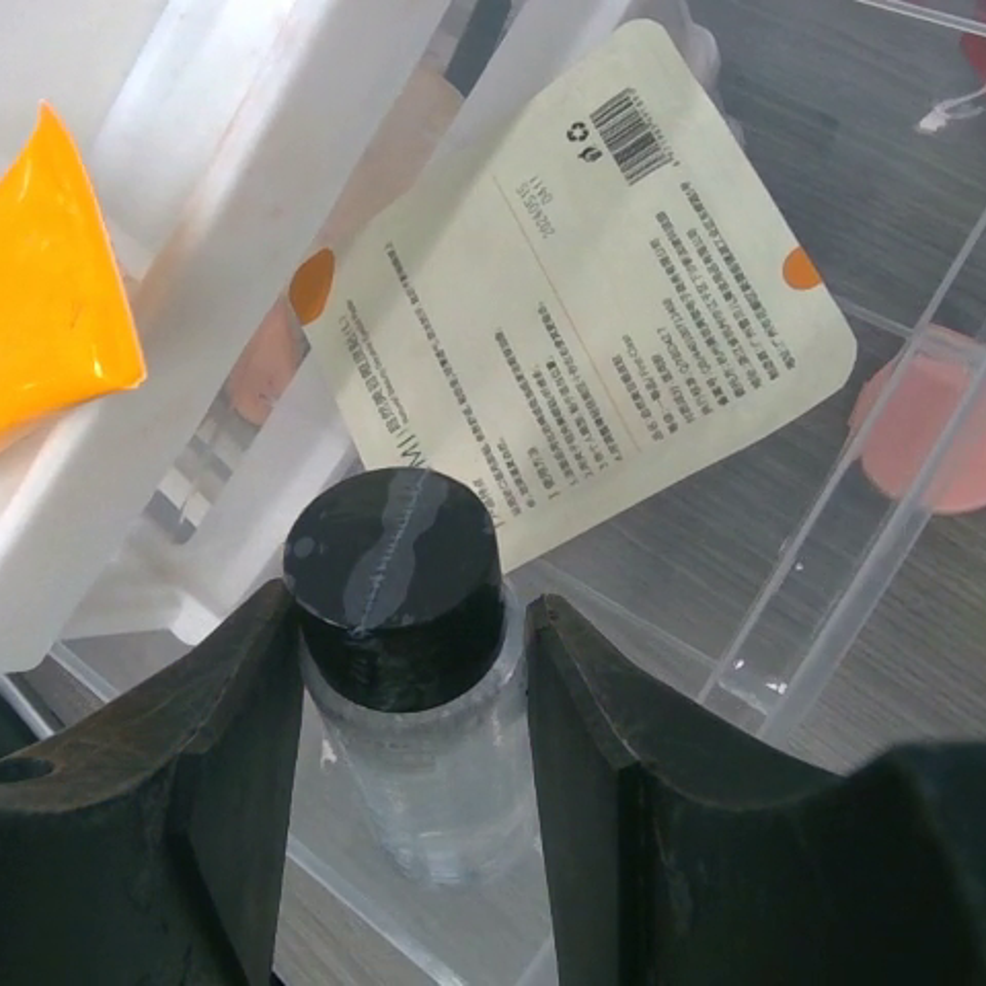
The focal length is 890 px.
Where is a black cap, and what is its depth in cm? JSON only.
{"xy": [391, 543], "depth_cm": 12.3}
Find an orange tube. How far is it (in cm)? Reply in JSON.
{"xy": [11, 344], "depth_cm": 15.2}
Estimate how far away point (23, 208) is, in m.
0.14
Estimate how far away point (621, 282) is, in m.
0.20
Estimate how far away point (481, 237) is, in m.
0.22
